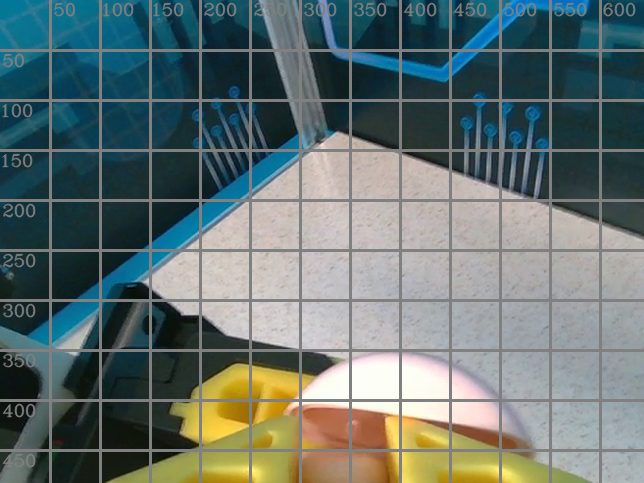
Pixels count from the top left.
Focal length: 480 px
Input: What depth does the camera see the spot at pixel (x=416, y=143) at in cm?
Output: 75.8 cm
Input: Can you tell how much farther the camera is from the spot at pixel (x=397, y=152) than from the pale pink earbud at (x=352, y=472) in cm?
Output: 72.5 cm
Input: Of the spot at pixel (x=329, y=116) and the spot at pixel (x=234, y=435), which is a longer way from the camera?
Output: The spot at pixel (x=329, y=116)
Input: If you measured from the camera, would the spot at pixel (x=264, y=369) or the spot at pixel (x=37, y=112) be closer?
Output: The spot at pixel (x=264, y=369)
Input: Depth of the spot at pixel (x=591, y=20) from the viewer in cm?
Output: 47.5 cm
